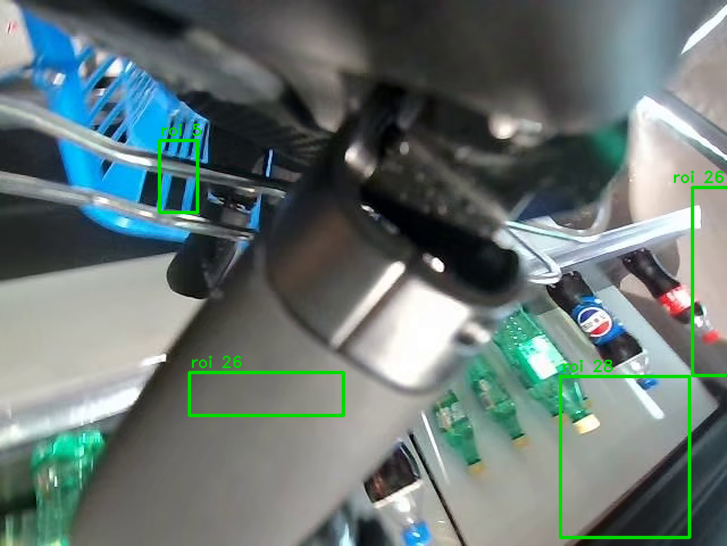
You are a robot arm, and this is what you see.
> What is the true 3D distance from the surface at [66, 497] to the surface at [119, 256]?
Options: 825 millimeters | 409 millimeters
409 millimeters
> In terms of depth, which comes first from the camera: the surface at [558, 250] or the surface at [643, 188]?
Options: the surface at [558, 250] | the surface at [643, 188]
the surface at [558, 250]
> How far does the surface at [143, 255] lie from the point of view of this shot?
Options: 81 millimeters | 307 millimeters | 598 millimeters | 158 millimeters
598 millimeters
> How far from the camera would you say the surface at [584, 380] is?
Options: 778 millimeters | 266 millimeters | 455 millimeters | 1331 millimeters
778 millimeters
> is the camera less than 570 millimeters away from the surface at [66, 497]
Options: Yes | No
Yes
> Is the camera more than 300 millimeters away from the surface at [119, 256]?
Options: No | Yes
Yes
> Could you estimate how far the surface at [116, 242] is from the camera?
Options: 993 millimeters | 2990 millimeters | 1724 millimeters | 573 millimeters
573 millimeters
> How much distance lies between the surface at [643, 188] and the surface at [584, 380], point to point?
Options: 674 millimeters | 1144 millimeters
674 millimeters
